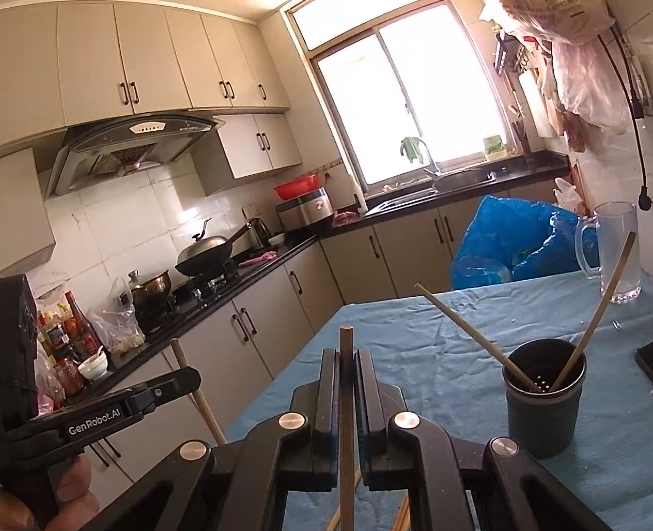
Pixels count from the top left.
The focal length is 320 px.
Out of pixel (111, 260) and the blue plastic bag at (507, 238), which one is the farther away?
Pixel (111, 260).
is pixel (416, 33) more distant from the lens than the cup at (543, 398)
Yes.
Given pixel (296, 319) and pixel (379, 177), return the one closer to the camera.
Pixel (296, 319).
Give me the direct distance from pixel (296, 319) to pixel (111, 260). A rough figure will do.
Approximately 3 feet.
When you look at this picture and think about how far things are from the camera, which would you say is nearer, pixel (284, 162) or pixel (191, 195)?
Pixel (191, 195).
